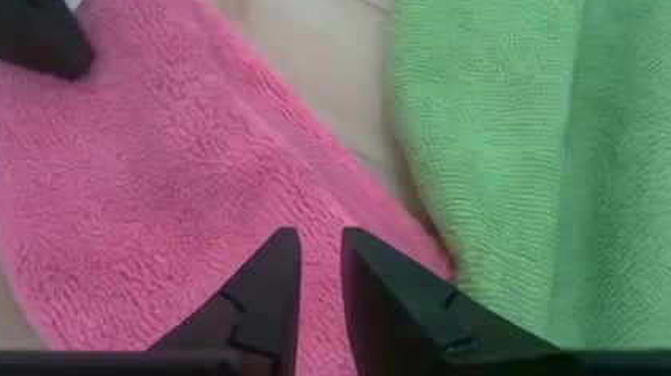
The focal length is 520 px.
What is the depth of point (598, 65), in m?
0.180
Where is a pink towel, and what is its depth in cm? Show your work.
Position in the image: (143, 167)
Endpoints: (46, 341), (298, 102)
Span in the image = sqrt((298 - 46)^2 + (341 - 102)^2) = 347 px
True span: about 10.2 cm
Distance from the camera = focal length * true span / span in the image = 520 * 10.2 / 347 = 15.3 cm
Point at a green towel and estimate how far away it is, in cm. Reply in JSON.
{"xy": [582, 57], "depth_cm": 18.2}
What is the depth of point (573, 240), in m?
0.154
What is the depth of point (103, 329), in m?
0.143
